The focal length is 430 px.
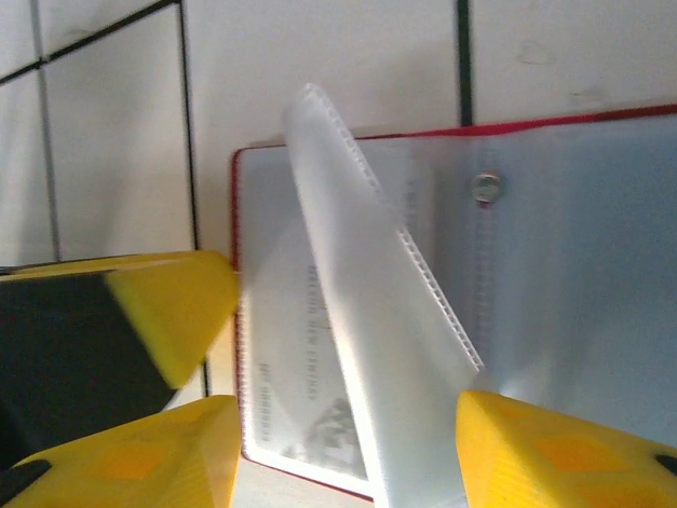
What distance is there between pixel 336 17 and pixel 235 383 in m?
0.122

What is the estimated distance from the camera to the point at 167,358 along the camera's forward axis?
0.106m

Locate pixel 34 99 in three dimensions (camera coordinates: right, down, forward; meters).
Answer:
(-0.150, -0.076, 0.208)

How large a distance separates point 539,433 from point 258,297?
0.085 meters

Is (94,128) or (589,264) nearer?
(589,264)

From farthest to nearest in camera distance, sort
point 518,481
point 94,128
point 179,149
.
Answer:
point 94,128
point 179,149
point 518,481

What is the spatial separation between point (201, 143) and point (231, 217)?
0.099 feet

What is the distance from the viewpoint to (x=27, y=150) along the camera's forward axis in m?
0.215

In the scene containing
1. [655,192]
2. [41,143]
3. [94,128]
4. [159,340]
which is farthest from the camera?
[41,143]

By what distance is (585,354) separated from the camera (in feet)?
0.296

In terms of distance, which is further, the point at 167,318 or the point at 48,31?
the point at 48,31

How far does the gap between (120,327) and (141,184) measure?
3.44 inches

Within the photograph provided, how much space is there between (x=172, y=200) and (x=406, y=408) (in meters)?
0.116

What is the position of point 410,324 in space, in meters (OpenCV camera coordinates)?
(0.017, 0.017, 0.103)

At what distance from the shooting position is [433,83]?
0.110m

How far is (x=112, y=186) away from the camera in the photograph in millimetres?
181

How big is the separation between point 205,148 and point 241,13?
0.150 feet

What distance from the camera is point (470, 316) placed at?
0.102m

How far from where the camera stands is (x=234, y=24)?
142 mm

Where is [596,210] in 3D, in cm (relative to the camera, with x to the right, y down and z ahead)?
(5.4, -0.9, 8.8)

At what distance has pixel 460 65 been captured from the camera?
106 mm

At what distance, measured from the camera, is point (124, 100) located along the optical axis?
17.3 cm

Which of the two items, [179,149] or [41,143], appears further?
[41,143]
